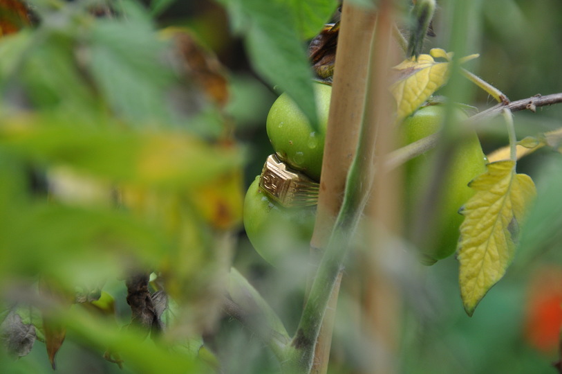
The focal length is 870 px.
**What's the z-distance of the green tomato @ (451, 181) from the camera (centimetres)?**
33 centimetres

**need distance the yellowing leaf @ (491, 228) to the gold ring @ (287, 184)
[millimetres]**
78 millimetres

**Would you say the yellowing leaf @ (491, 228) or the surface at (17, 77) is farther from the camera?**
The yellowing leaf @ (491, 228)

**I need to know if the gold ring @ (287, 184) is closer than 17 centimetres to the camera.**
No

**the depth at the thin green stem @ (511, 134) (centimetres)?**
30 centimetres

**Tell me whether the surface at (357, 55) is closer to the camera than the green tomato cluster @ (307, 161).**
Yes

